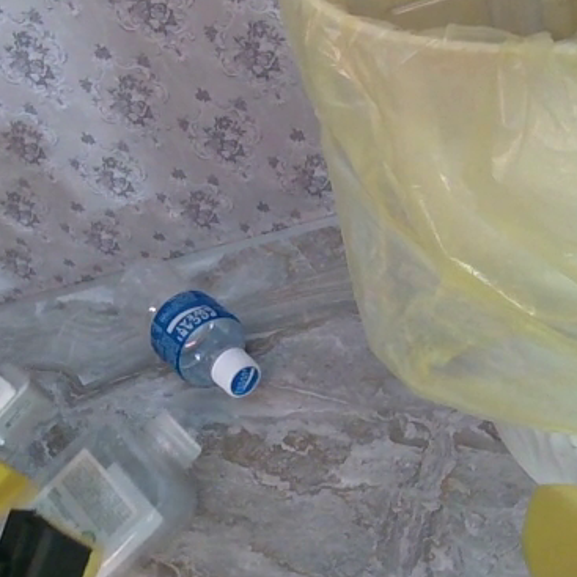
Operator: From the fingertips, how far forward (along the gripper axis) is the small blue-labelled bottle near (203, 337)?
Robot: About 33.2 cm, forward only.
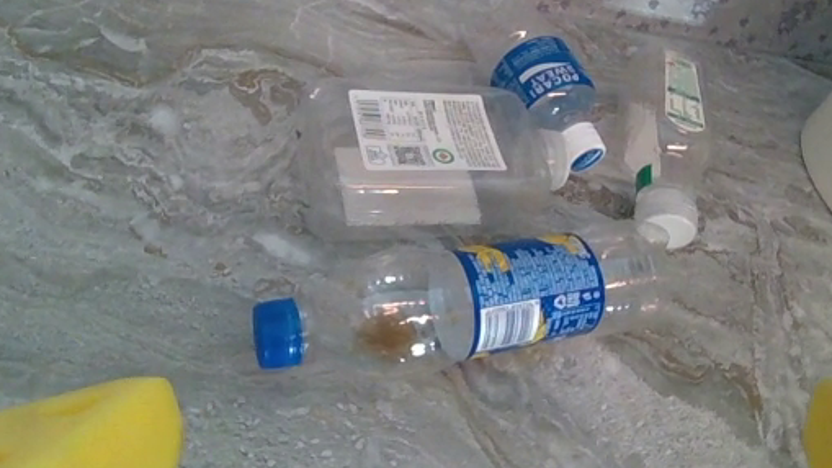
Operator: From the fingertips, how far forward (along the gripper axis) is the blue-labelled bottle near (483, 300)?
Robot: About 18.1 cm, forward only.
